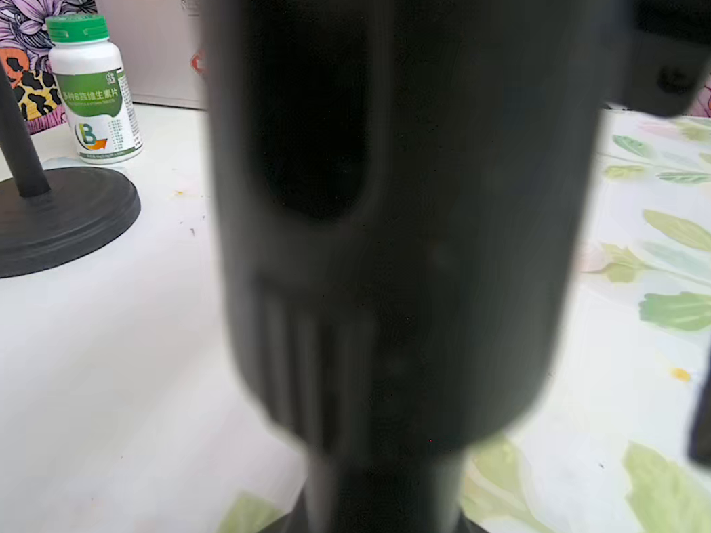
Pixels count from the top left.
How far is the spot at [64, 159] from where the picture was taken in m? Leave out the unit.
0.410
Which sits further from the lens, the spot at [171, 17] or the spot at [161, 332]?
spot at [171, 17]
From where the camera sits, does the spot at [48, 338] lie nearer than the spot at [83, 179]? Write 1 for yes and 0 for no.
1
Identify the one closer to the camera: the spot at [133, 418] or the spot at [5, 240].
spot at [133, 418]
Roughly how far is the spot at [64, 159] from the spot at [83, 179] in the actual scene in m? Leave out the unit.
0.102
